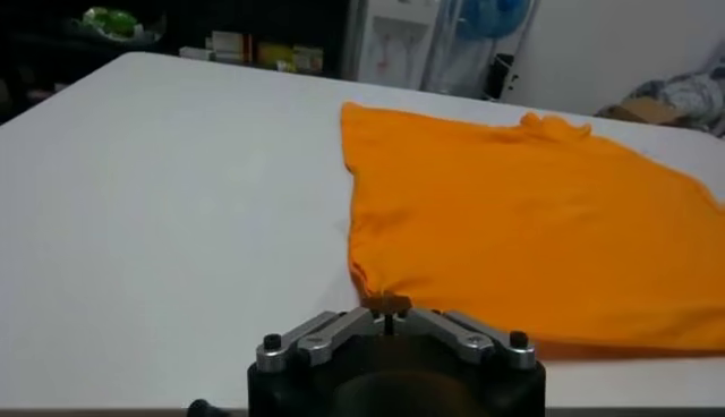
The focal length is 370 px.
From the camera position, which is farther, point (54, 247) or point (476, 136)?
point (476, 136)

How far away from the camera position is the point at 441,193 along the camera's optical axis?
42.8 cm

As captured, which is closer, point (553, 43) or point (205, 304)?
point (205, 304)

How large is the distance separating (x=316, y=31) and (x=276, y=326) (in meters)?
1.872

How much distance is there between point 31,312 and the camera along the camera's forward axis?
9.16 inches

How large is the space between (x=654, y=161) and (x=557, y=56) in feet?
5.694

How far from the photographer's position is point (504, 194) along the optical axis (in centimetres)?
44.7

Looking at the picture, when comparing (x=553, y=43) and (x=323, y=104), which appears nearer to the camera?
(x=323, y=104)

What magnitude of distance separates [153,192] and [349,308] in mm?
219

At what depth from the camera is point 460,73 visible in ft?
6.722

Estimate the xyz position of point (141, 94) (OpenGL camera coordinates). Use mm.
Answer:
(-307, 166, -513)

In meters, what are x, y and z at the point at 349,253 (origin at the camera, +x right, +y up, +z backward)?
(-0.011, -0.033, -0.322)

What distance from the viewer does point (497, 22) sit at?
153.6 cm

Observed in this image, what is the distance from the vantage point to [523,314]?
0.299 metres

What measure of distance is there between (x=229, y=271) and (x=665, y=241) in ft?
1.524

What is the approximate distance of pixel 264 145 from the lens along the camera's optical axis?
1.484 feet

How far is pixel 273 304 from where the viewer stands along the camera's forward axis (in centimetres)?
26.8

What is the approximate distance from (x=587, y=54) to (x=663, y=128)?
5.117ft

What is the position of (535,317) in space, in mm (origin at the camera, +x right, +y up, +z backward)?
(138, -82, -297)

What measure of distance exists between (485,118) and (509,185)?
0.774 ft

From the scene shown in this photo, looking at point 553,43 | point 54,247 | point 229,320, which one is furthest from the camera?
point 553,43

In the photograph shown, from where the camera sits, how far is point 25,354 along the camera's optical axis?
21.2cm

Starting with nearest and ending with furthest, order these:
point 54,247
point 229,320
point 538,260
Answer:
point 229,320 < point 54,247 < point 538,260
